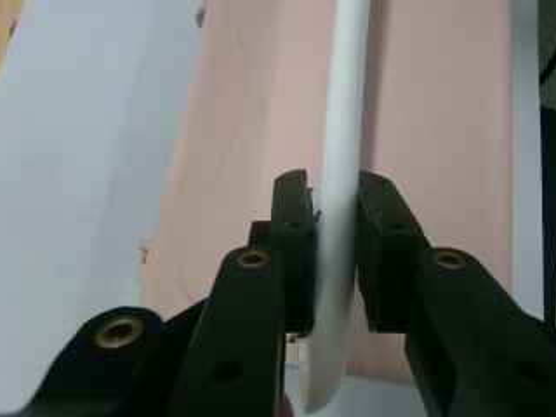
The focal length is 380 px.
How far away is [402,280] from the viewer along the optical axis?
0.268 feet

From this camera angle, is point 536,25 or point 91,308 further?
point 536,25

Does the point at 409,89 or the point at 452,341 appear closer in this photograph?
the point at 452,341

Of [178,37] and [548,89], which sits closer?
[178,37]

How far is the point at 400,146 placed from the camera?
0.520 ft

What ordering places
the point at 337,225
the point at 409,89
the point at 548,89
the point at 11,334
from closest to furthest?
the point at 337,225, the point at 409,89, the point at 11,334, the point at 548,89

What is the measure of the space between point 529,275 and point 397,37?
250 mm

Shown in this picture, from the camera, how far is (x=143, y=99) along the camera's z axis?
1.153ft

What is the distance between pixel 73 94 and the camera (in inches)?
13.97

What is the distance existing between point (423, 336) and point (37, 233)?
0.340 m

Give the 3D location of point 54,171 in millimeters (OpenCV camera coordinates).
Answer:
(-192, -32, 338)

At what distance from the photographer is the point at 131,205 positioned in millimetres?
329

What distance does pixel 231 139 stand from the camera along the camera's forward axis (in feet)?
0.611

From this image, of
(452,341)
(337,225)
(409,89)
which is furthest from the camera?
(409,89)

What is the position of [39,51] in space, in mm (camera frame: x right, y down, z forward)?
(-222, -147, 366)

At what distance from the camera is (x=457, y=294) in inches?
2.54

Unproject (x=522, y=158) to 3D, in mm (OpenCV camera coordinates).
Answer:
(226, -46, 331)

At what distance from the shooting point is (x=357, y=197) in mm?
108

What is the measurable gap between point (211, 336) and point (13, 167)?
14.17 inches

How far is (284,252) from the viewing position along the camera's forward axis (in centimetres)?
8.4

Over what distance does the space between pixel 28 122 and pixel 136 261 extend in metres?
0.162

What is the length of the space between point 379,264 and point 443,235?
8.0cm
